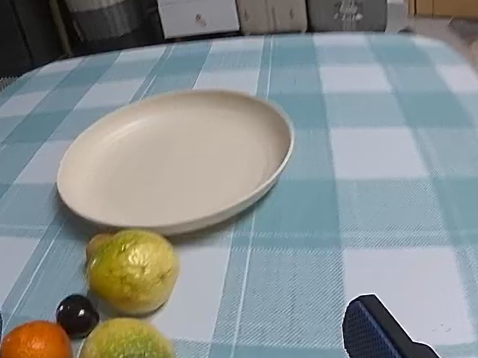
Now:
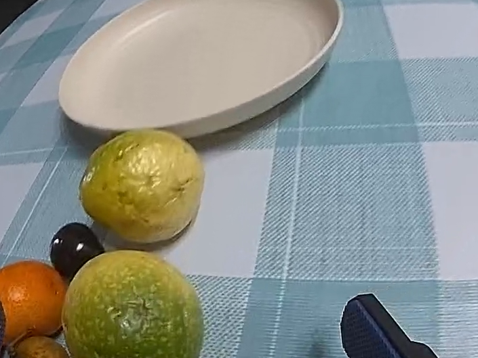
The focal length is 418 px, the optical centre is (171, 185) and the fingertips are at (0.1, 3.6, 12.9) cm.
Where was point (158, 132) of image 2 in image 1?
[147, 232]
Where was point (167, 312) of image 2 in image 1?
out of view
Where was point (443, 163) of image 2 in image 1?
[357, 264]
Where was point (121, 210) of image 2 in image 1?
[120, 289]
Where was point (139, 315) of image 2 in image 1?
out of view
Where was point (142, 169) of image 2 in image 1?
[138, 261]
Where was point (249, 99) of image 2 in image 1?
[217, 211]
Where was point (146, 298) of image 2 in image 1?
[145, 350]
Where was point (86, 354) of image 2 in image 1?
out of view
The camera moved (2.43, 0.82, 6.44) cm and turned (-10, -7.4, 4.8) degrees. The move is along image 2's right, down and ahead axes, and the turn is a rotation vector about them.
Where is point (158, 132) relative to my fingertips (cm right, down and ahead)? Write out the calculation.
In image 1: (147, 232)
Lens distortion: small
Corrected for the turn = (147, 232) rotated by (10, 7.4, -4.8) degrees = (202, 158)
Parallax in x = 202 - 158 = 44 px
Pixels from centre = 202 - 171 = 31 px
Depth = (focal length × move right - pixels from centre × move ahead) / parallax = (418 × 2.43 - 31 × 6.44) / 44 = (1015.74 - 199.64) / 44 = 816.1 / 44 = 18.5 cm
Right of the camera = (x - centre x) × depth / focal length = (158 - 171) × 18.5 / 418 = -0.6 cm
Down from the camera = (y - centre y) × depth / focal length = (132 - 185) × 18.5 / 418 = -2.3 cm
From the fingertips = (right, down, depth) - fingertips = (-0.6, -2.3, 18.5) - (0.1, 3.6, 12.9) = (-0.7, -5.9, 5.6) cm
Would closing now pinch that exact spot? no
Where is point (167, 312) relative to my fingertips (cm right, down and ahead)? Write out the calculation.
In image 1: out of view, so can't triangulate
Depth by eye ≈ 12.7 cm
Right of the camera = (x - centre x) × depth / focal length = (167 - 171) × 12.7 / 418 = -0.1 cm
Down from the camera = (y - centre y) × depth / focal length = (312 - 185) × 12.7 / 418 = 3.9 cm
From the fingertips = (right, down, depth) - fingertips = (-0.1, 3.9, 12.7) - (0.1, 3.6, 12.9) = (-0.2, 0.3, -0.2) cm
Would closing now pinch that exact spot? yes
